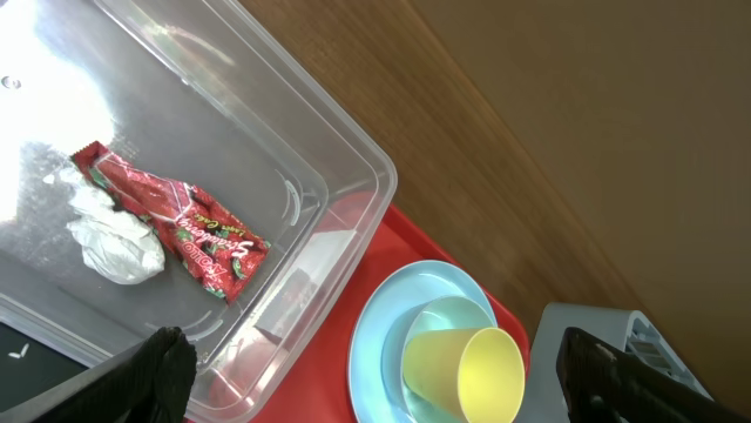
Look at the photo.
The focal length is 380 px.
(1) How far are the tips of the gripper jaws from the red wrapper? In cm, please.
Solution: 21.8
(2) How far forward until the jaws are level with the white tissue? In cm, please.
Solution: 12.2
(3) What lateral offset separates the white tissue from the gripper's fingertips? In cm, please. Use signs: + is right.
Solution: -15.6
